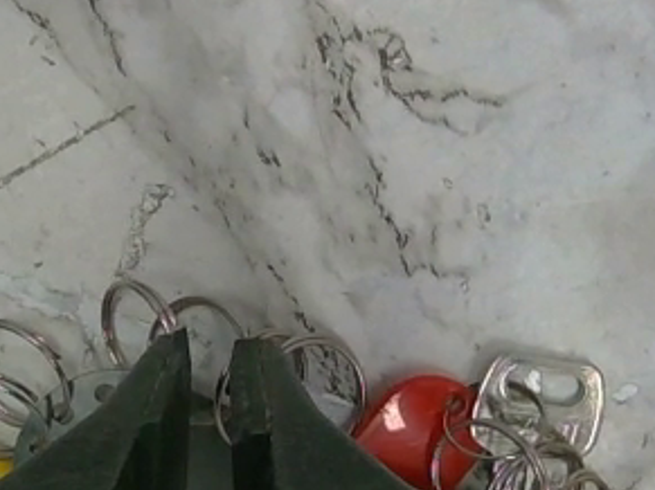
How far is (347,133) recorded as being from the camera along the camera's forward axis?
0.16 meters

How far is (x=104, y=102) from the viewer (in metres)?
0.16

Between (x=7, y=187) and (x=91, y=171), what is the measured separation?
0.02 m

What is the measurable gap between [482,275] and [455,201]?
1.5 centimetres

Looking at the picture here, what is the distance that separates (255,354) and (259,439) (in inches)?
1.40

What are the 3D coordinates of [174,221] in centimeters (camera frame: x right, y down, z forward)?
(-2.9, -0.4, 16.6)

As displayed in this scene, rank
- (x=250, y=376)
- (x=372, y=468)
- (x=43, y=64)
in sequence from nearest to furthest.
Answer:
(x=372, y=468)
(x=250, y=376)
(x=43, y=64)

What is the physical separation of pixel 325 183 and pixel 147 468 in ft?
0.28

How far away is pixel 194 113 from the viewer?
163 millimetres

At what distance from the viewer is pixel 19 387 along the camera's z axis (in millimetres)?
169

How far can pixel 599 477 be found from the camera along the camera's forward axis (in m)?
0.17

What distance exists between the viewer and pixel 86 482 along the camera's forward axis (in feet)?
0.27

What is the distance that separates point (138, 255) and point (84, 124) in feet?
0.09

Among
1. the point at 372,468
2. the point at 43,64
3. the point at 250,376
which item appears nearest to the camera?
the point at 372,468

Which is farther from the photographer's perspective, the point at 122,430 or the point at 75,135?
the point at 75,135

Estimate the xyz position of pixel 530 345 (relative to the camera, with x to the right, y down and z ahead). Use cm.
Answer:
(3.8, 1.9, 17.0)

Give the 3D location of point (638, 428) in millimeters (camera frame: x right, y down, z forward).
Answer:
(58, 35, 172)

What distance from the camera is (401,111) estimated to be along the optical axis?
164mm

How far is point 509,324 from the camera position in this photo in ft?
0.56

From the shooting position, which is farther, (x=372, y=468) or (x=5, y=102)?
(x=5, y=102)

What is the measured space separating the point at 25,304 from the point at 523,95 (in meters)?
0.10

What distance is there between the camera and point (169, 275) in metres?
0.17

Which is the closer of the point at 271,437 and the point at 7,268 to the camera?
the point at 271,437
